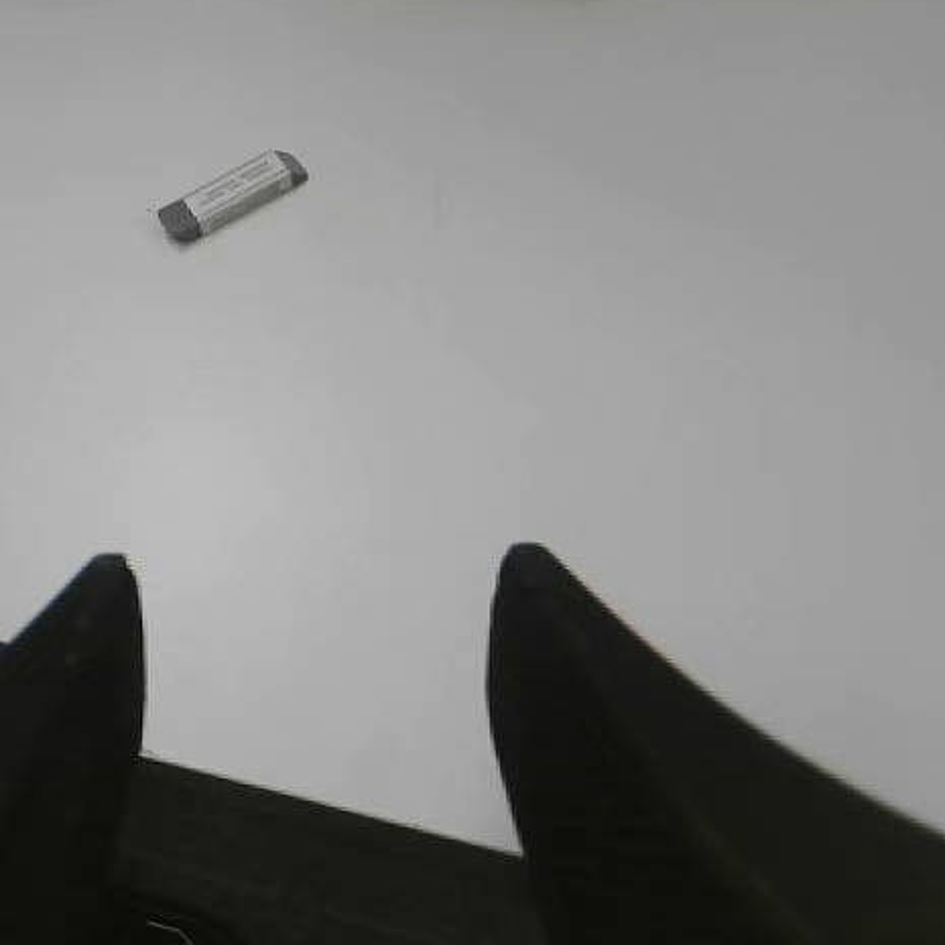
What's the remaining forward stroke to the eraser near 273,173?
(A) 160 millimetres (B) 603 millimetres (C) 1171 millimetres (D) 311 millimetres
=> (D)
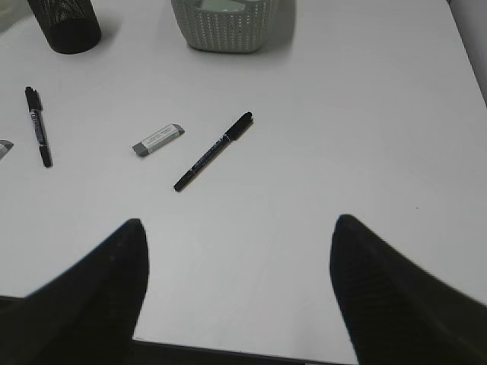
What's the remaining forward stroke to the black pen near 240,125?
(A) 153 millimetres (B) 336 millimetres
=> (B)
